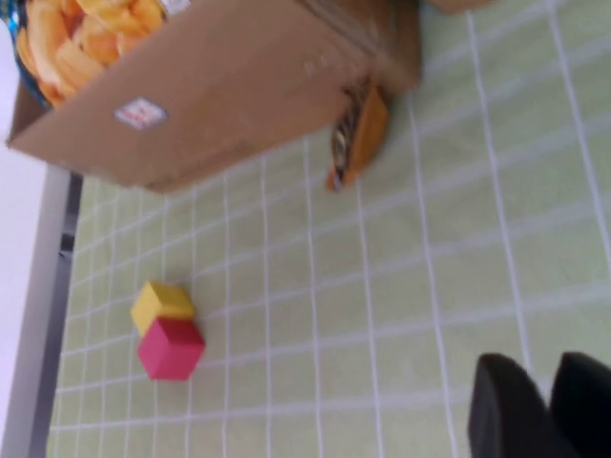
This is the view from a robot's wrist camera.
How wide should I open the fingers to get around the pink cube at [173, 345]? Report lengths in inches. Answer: Something like 2.1 in.
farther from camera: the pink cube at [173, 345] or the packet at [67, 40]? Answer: The pink cube sits farther back.
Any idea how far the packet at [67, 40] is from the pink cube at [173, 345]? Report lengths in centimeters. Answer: Looks like 23.3 cm.
